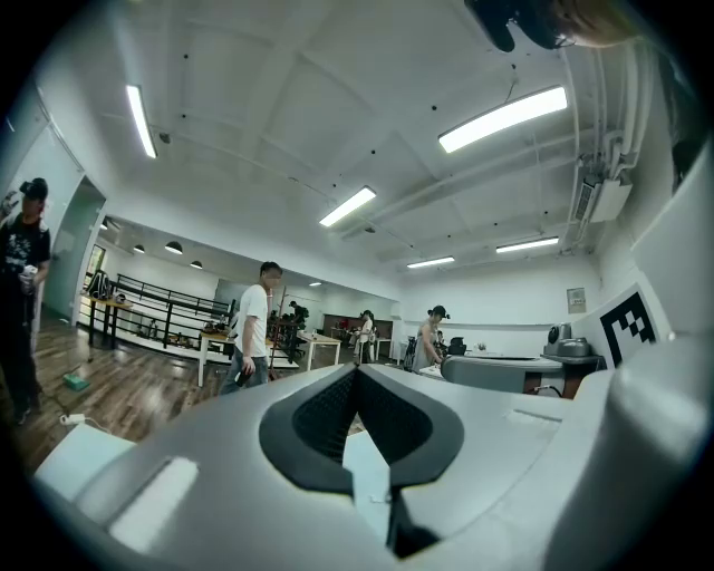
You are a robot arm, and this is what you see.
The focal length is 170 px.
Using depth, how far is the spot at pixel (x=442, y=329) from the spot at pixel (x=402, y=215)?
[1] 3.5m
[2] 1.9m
[1] 3.5m
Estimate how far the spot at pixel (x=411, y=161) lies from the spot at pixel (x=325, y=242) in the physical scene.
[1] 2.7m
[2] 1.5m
[1] 2.7m
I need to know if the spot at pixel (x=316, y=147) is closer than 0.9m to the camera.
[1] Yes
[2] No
[2] No
